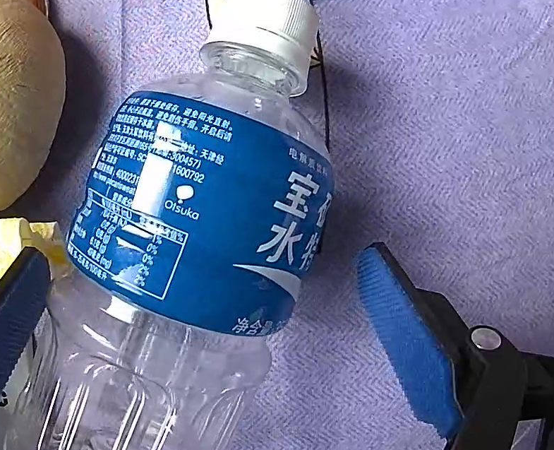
<question>I want to know how far the spot at (516, 138) is from the camera.
A. 27.8 cm
B. 14.3 cm
C. 7.4 cm</question>
<answer>B</answer>
<question>How much more distant from the viewpoint is the spot at (114, 97) than the spot at (260, 220)?
A. 10.6 cm
B. 5.4 cm
C. 2.8 cm
D. 20.5 cm</question>
<answer>B</answer>
<question>Is the spot at (413, 99) or the spot at (278, 204) the nearer one?
A. the spot at (278, 204)
B. the spot at (413, 99)</question>
<answer>A</answer>
<question>Work out how far the spot at (476, 170) is from the camera's viewpoint.
A. 14.5 cm
B. 9.0 cm</question>
<answer>A</answer>
<question>What's the range from the camera to the spot at (415, 79)?
A. 6.7 cm
B. 14.6 cm
C. 3.0 cm</question>
<answer>B</answer>
<question>What is the distance between the spot at (114, 97) and the spot at (476, 170), measured point to point?
A. 40.5 cm
B. 13.9 cm
C. 23.7 cm
D. 8.2 cm</question>
<answer>B</answer>
